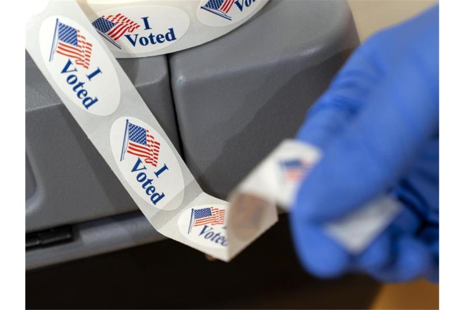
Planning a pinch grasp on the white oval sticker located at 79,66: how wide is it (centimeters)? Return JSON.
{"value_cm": 2.7}
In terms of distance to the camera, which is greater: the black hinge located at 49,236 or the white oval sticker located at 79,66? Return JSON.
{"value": "black hinge"}
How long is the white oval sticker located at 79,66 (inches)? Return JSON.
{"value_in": 2.1}
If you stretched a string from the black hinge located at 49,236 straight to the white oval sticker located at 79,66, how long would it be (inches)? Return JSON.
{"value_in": 4.8}
